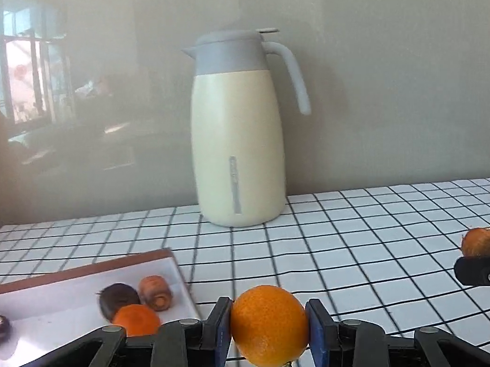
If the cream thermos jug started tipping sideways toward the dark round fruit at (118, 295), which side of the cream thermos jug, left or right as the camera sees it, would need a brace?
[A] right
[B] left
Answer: B
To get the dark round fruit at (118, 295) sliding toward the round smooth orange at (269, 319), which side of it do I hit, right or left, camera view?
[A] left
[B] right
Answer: A
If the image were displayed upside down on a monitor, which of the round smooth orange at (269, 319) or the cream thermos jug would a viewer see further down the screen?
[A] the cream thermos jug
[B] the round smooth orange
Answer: A
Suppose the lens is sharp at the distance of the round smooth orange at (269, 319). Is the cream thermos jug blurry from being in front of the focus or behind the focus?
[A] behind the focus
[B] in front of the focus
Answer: A
